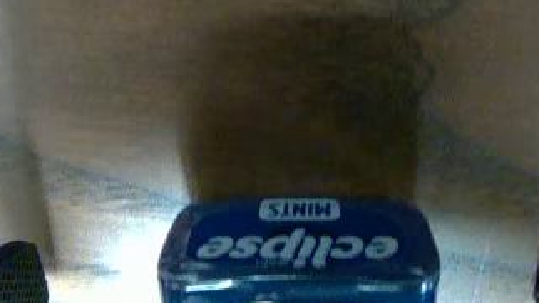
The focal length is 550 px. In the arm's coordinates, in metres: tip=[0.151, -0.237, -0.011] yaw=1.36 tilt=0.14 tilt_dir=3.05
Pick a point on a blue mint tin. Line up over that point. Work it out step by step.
Blue mint tin: at (300, 275)
Spot straight below the gripper: (279, 273)
Error right in the picture ≈ 0.003 m
Error up in the picture ≈ 0.014 m
Picture right, in the arm's axes = (cos(yaw), sin(yaw)) = (cos(1.36), sin(1.36)) = (0.209, 0.978)
Picture up, in the arm's axes = (-sin(yaw), cos(yaw)) = (-0.978, 0.209)
Move = error right × picture right + error up × picture up = 0.003 × (0.209, 0.978) + 0.014 × (-0.978, 0.209) = (-0.013, 0.006) m
New position = tip + move = (0.151, -0.237) + (-0.013, 0.006) = (0.138, -0.231) m
Distance to move = √((-0.013)² + 0.006²) = 0.014 m
Lined up to begin with (within 0.02 m)? 0.014 < 0.02, so yes
